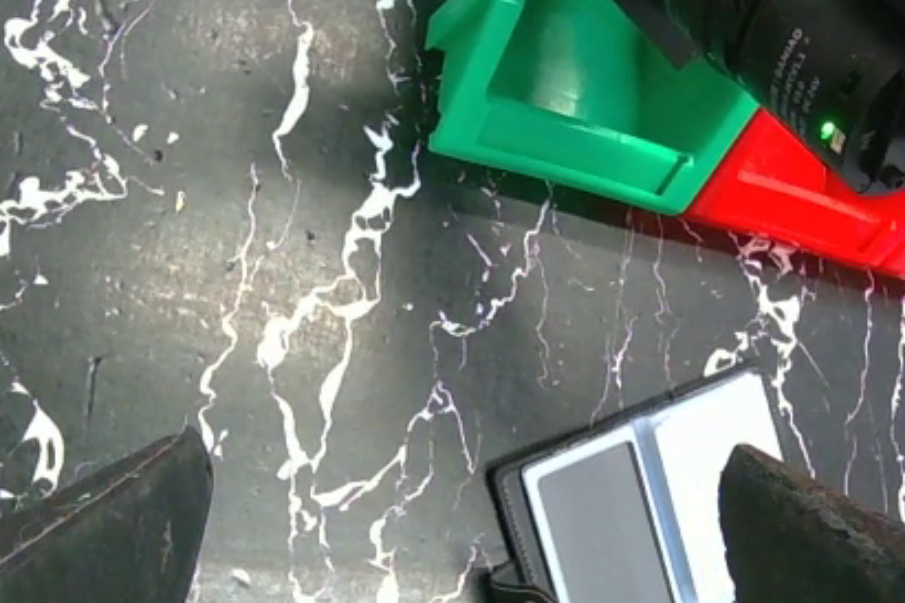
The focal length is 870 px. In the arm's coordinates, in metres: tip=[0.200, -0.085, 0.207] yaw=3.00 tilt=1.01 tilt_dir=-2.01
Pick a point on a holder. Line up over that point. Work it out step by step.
Holder: at (602, 549)
Where the gripper would land: (247, 436)
Offset right in the picture ≈ 0.152 m
Offset up in the picture ≈ -0.050 m
Picture right, in the arm's axes = (cos(yaw), sin(yaw)) = (cos(3.00), sin(3.00)) = (-0.990, 0.141)
Picture up, in the arm's axes = (-sin(yaw), cos(yaw)) = (-0.141, -0.990)
Move = offset right × picture right + offset up × picture up = 0.152 × (-0.990, 0.141) + (-0.050) × (-0.141, -0.990) = (-0.143, 0.071) m
Target = tip + move = (0.200, -0.085) + (-0.143, 0.071) = (0.057, -0.014) m
Length of the move = √((-0.143)² + 0.071²) = 0.160 m
Lined up to begin with (within 0.02 m)? 0.160 ≥ 0.02, so no
